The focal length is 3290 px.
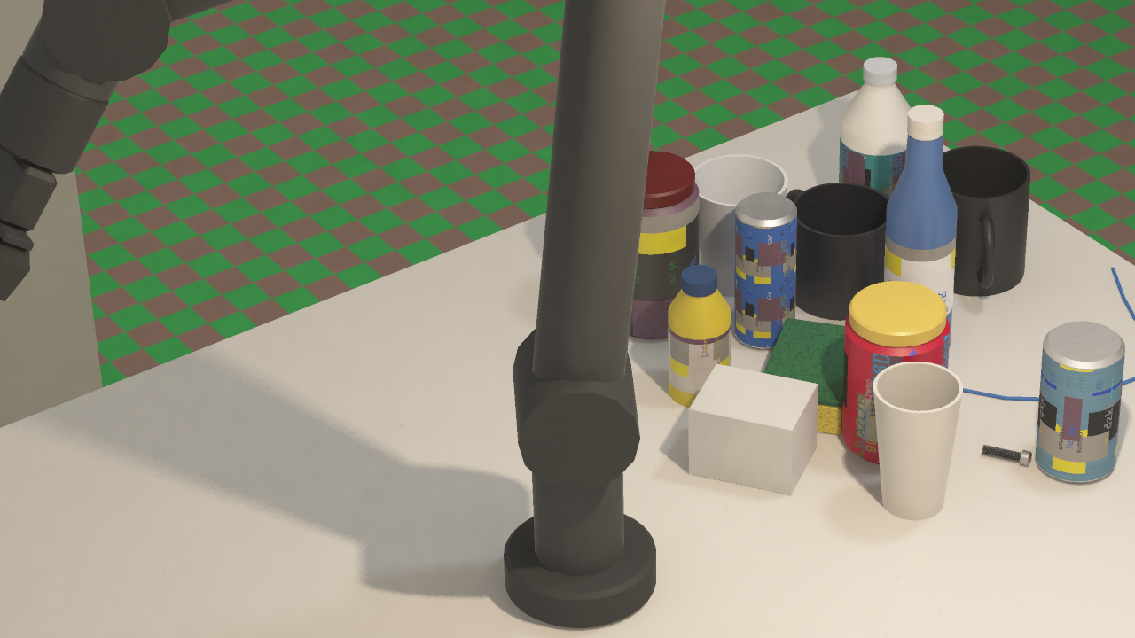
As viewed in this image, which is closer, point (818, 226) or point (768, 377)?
point (768, 377)

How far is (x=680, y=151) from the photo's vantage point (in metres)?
4.45

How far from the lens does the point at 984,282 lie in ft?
9.48

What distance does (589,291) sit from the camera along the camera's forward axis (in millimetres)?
2417

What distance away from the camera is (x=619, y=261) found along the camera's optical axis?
7.905ft

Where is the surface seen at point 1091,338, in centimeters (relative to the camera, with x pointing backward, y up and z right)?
(-266.4, -1.5, 42.4)

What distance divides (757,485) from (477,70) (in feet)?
6.63

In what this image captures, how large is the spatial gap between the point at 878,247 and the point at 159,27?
31.30 inches

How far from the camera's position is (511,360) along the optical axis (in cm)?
287.2

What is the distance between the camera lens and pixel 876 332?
8.722 ft

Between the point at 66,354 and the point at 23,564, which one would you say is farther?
the point at 66,354

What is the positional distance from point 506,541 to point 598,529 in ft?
0.32

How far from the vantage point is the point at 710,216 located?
9.496 ft

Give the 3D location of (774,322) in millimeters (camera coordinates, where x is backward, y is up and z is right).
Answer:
(-2856, -3, 180)

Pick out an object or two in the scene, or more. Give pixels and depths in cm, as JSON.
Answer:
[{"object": "bottle", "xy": [697, 333], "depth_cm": 276.2}, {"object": "mug", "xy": [988, 218], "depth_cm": 287.6}]

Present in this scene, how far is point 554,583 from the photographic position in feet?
8.39

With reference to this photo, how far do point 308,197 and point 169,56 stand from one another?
0.45 m
